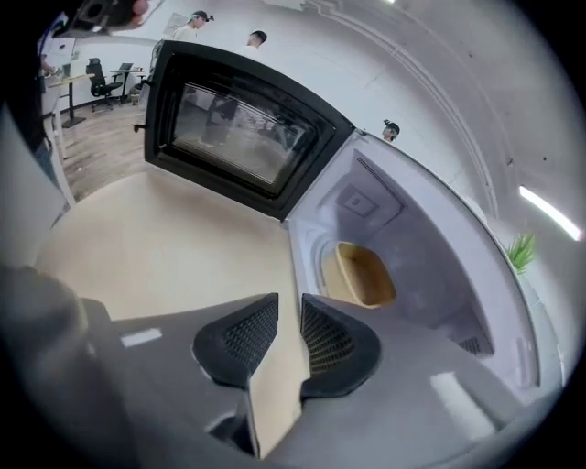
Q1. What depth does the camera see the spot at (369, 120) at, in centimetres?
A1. 183.7 cm

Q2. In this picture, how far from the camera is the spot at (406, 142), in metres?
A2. 1.863 m

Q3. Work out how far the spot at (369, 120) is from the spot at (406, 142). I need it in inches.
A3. 32.9 in

